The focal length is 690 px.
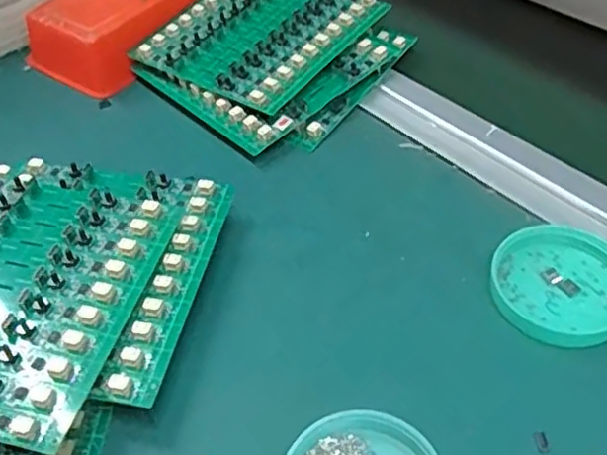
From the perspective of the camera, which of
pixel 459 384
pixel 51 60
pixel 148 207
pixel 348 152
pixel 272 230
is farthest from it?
pixel 51 60

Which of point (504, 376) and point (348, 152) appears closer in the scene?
point (504, 376)

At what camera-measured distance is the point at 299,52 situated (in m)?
0.461

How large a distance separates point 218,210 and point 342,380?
11.6 cm

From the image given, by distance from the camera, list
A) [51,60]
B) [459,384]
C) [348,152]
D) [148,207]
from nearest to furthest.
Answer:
[459,384] → [148,207] → [348,152] → [51,60]

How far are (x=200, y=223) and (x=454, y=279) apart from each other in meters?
0.136

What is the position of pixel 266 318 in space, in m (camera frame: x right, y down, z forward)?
(-0.019, 0.046, 0.344)

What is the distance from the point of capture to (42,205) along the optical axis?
14.37 inches

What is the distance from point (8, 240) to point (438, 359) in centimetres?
22.2

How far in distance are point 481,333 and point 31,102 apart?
35.4 centimetres

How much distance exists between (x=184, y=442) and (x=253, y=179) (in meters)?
0.175

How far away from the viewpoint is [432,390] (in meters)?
0.313

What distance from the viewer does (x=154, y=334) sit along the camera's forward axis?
1.034ft

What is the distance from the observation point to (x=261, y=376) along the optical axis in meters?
0.321

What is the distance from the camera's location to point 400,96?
466 mm

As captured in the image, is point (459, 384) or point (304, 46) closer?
point (459, 384)

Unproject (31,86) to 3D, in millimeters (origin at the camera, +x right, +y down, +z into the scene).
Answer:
(-203, -105, 503)

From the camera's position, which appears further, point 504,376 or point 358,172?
point 358,172

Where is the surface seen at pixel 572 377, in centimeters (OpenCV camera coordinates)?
(12.2, 6.8, 31.7)

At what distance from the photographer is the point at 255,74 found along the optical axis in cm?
45.0

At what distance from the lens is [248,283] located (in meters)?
0.361

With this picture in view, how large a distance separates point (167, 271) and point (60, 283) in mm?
51

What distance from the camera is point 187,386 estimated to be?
0.322 metres
